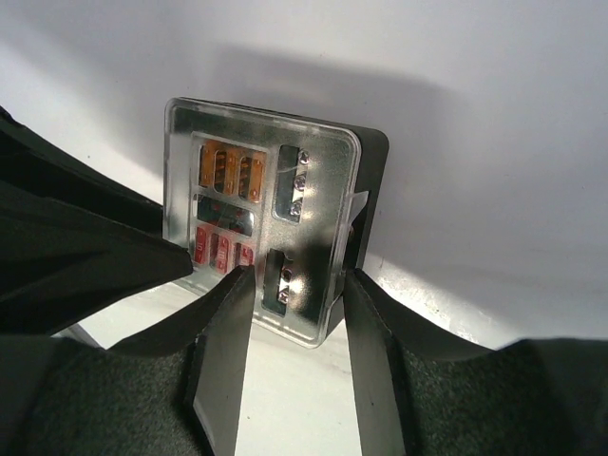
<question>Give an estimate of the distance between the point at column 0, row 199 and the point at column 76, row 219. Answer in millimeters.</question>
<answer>22 mm</answer>
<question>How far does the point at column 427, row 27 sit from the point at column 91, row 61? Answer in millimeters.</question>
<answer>194 mm</answer>
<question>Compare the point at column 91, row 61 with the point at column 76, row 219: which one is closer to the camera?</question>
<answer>the point at column 76, row 219</answer>
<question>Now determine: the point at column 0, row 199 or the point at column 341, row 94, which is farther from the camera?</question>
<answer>the point at column 341, row 94</answer>
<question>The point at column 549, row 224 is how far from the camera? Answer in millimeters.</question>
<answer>129 mm</answer>
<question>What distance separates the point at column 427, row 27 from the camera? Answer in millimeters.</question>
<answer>132 mm</answer>
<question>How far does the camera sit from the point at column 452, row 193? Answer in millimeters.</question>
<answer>141 mm</answer>
